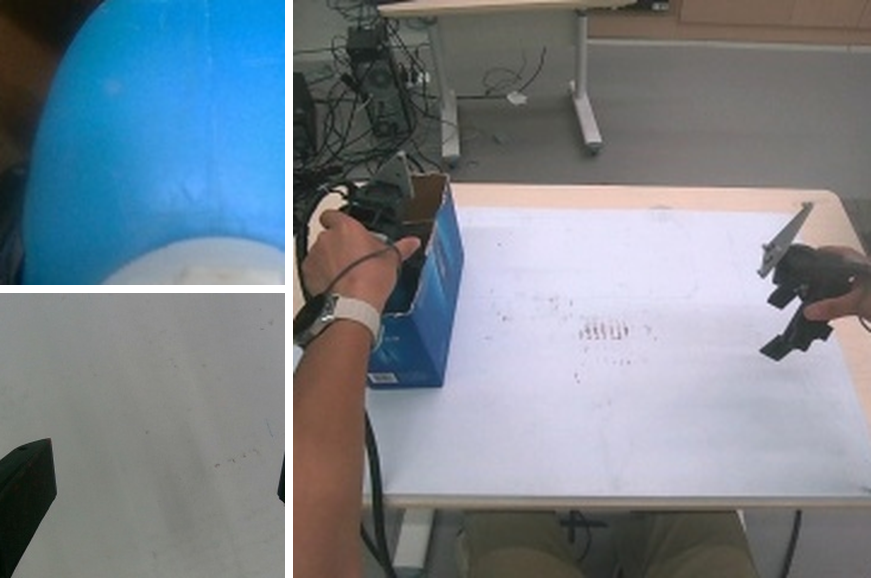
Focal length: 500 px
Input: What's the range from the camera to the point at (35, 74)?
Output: Looks like 12.9 centimetres.
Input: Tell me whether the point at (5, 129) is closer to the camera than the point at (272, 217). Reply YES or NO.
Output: NO
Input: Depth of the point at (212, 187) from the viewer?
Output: 7.1 centimetres, roughly.
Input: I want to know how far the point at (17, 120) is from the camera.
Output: Roughly 10.3 centimetres.
